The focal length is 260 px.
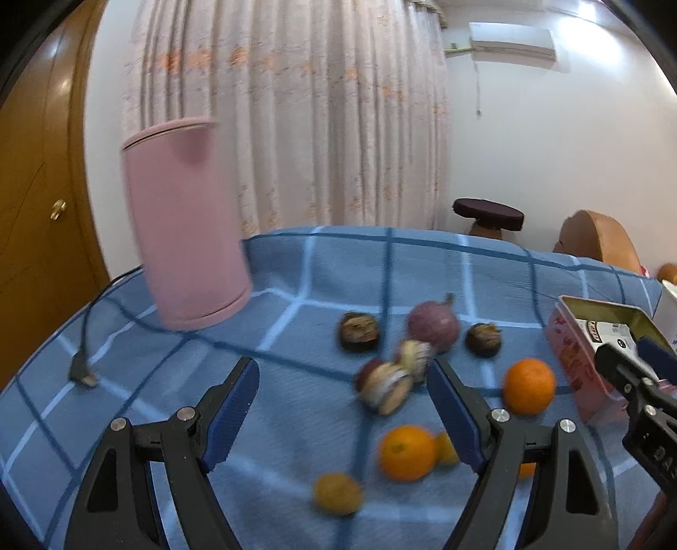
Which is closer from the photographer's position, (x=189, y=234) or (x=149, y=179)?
(x=149, y=179)

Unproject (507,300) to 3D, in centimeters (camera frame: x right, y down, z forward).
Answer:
(21.2, 1.2, 28.2)

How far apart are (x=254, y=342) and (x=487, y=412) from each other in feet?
0.719

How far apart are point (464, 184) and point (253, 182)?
84.26 inches

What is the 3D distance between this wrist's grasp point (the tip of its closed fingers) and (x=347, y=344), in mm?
100

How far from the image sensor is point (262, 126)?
864 mm

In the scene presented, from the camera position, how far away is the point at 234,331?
0.851 ft

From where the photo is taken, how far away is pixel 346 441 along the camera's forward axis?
15.7 cm

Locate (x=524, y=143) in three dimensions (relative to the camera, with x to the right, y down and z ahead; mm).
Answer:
(1659, -1341, 1634)

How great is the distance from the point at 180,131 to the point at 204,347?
0.713 feet

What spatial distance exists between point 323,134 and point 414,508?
4.338ft

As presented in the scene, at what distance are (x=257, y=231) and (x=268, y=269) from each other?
71.0 centimetres

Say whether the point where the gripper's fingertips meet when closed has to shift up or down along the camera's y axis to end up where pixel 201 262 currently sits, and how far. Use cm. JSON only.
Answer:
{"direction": "up", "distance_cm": 6.6}

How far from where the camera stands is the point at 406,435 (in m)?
0.123

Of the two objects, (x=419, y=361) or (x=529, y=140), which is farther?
(x=529, y=140)

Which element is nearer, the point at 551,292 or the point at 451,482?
the point at 451,482

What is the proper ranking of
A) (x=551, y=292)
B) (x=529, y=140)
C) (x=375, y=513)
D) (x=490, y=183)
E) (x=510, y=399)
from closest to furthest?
1. (x=375, y=513)
2. (x=510, y=399)
3. (x=551, y=292)
4. (x=529, y=140)
5. (x=490, y=183)

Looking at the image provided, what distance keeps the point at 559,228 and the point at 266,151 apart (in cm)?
248.4

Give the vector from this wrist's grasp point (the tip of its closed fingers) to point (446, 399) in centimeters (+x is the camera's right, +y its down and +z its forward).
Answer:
(4.1, 0.7, -4.2)

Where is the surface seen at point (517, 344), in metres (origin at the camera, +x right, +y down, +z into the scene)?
(0.191, 0.057, 0.231)

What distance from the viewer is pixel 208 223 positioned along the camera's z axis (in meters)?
0.240

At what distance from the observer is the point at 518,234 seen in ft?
6.808

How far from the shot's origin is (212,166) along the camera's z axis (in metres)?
0.223

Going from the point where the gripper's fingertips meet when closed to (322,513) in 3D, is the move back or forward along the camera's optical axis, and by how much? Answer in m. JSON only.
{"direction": "back", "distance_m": 0.021}

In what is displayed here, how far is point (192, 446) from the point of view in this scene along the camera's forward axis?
5.6 centimetres

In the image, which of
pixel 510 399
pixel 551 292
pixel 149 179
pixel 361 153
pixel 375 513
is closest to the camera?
pixel 375 513

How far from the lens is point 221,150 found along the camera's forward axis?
78.4 centimetres
